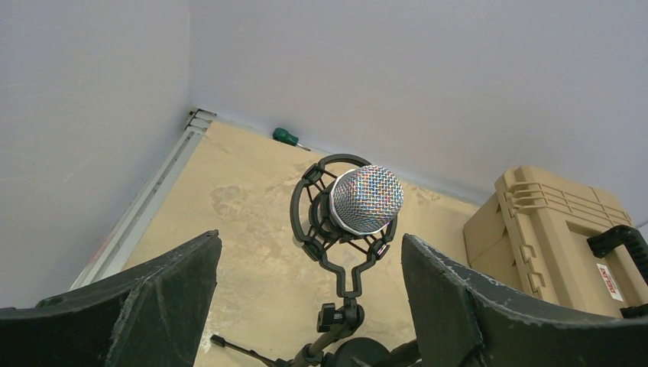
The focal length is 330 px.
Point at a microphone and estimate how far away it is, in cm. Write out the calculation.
Position in the image: (367, 199)
Opposite edges: (348, 232), (381, 167)
Size in pixels = sqrt((381 - 348)^2 + (232 - 167)^2) = 73 px
Real size: about 5.6 cm
Distance = focal length * real size / size in pixels = 330 * 5.6 / 73 = 25.3 cm
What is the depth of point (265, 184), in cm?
66.8
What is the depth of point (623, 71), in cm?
58.3
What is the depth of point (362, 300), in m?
0.57
